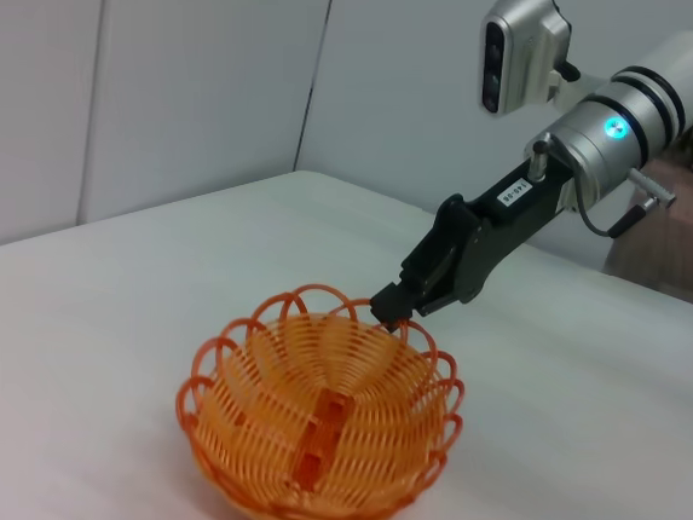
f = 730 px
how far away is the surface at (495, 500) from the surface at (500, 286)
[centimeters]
33 centimeters

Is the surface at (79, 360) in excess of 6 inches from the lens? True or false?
True

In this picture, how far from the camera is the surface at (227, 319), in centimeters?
48 centimeters

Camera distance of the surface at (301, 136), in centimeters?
91 centimeters

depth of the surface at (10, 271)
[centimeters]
47 centimeters

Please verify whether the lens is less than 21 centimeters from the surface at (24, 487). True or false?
False

